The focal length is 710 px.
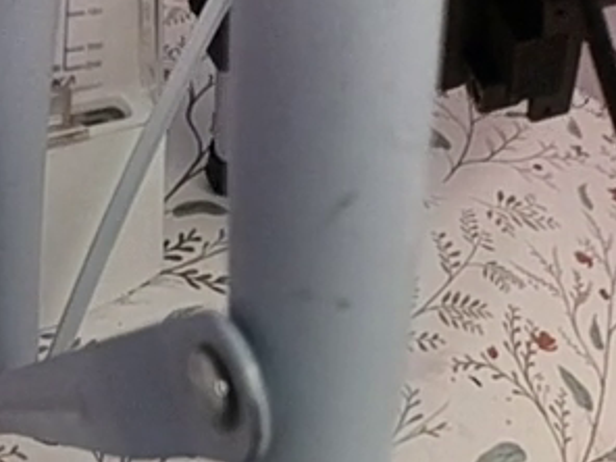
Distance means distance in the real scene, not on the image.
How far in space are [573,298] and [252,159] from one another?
0.314 m

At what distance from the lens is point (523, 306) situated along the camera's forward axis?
30.7 centimetres

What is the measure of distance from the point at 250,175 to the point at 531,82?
0.566 ft

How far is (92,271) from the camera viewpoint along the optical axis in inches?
8.53

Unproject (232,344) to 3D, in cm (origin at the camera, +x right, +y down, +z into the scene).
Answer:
(-0.5, 0.7, 4.5)

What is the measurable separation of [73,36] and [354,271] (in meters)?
0.172

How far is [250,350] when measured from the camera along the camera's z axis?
4.5cm

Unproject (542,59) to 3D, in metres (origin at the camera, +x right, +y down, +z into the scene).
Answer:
(0.064, -0.048, 0.186)

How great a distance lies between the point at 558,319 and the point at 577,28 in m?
0.168

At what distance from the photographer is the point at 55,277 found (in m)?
0.213

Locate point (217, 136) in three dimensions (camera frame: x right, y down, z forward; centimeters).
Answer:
(-4.1, -4.4, 32.4)

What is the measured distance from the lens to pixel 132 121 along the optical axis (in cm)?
21.1

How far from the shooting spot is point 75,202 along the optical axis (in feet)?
0.691

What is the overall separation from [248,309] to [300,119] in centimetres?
1.3

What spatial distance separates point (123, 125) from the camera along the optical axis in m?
0.209

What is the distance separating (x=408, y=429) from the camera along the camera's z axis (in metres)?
0.234

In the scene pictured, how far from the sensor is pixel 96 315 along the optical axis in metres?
0.231
